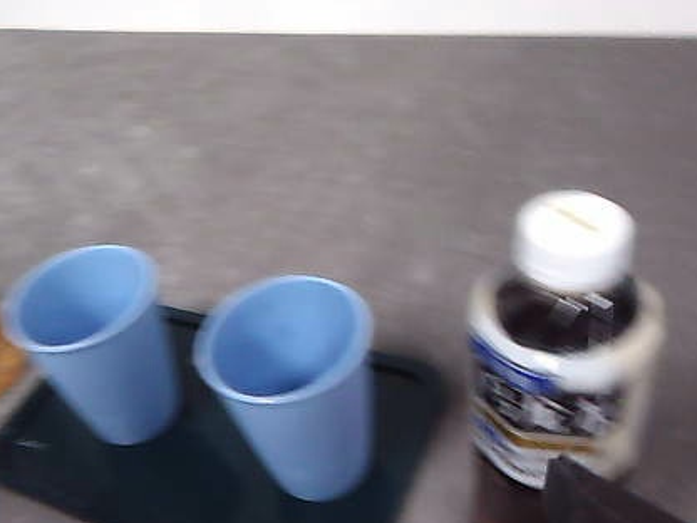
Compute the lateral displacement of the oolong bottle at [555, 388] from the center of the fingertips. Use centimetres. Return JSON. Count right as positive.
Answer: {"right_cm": 10}
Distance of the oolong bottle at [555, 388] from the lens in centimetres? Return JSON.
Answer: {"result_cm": 25}
